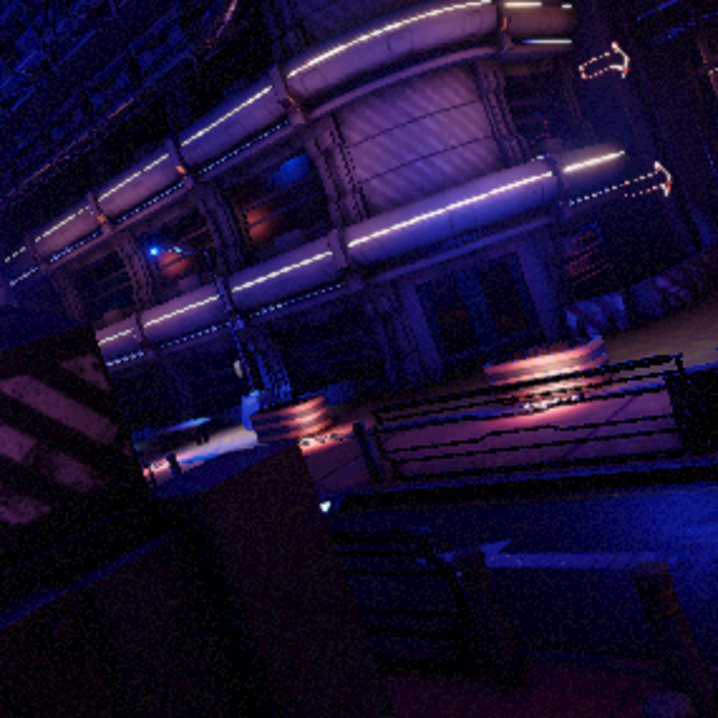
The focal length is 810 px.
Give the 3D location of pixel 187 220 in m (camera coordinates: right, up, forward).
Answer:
(-5.89, 4.73, 26.39)

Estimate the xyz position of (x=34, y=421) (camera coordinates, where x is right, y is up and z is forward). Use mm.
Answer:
(-1603, -303, 3768)

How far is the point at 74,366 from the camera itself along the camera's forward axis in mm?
3985

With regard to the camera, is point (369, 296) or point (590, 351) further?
point (369, 296)

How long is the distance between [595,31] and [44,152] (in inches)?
684

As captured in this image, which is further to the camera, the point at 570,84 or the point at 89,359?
the point at 570,84

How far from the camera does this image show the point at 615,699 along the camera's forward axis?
6.21 m

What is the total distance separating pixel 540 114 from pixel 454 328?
24.5 feet

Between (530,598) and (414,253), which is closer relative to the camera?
(530,598)

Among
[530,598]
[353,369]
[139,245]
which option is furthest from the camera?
[139,245]

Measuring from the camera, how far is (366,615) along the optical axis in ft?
30.5

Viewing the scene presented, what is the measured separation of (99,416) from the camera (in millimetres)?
4045

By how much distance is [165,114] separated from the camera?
83.9 feet

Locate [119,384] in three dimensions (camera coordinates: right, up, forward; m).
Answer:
(-9.79, -0.95, 31.53)

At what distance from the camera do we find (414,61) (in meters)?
20.4

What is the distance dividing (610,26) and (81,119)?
1678 centimetres

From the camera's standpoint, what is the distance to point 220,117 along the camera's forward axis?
22457 millimetres

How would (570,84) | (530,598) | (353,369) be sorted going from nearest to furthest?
(530,598) < (353,369) < (570,84)

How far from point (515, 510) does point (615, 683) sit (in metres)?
4.87

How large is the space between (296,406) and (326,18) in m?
10.2

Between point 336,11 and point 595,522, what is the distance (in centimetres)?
1574

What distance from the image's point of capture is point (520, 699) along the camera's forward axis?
6.53m

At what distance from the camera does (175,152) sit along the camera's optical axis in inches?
937
